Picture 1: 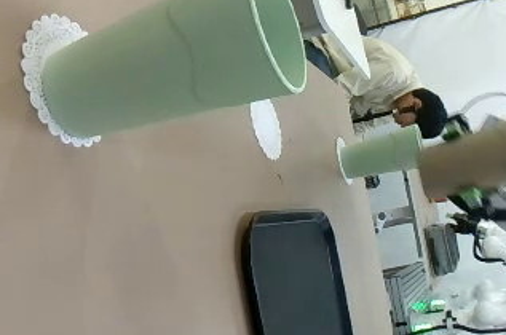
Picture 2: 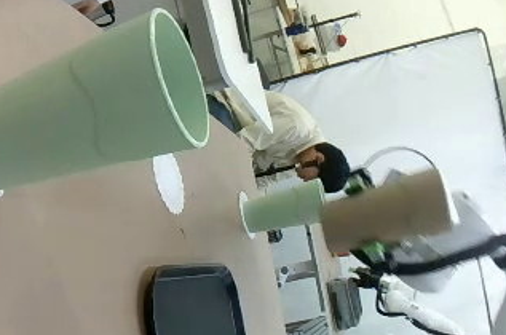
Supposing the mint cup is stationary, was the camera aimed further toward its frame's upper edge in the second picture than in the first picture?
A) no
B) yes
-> B
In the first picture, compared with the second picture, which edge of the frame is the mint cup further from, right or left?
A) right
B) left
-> B
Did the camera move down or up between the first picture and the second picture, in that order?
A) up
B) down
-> A
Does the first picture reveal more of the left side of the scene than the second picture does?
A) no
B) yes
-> B
